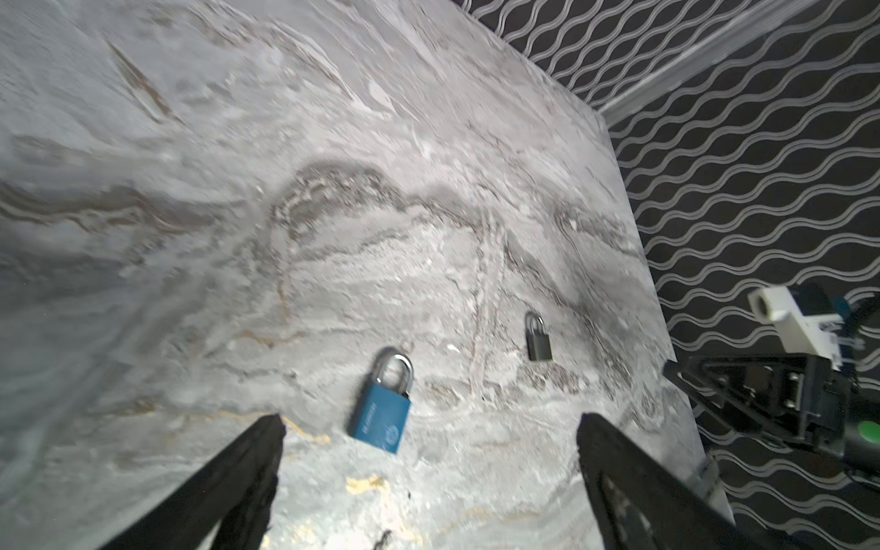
1. If a person looks straight into the lens, is the smaller black padlock at pixel (536,337) on their right side relative to the blue padlock at pixel (380,415)?
No
2. In a left-right flipped copy of this picture, which side would the silver shackle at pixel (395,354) be on relative to the smaller black padlock at pixel (536,337), left or right?
Right
3. Under the convention that brightness falls off with distance from the lens in a depth image, which object shows up more brightly, the smaller black padlock at pixel (536,337) or the blue padlock at pixel (380,415)?
The blue padlock
4. If the camera faces along -z, as in OpenGL, which would have the smaller z coordinate, the blue padlock at pixel (380,415) or the smaller black padlock at pixel (536,337)?
The smaller black padlock
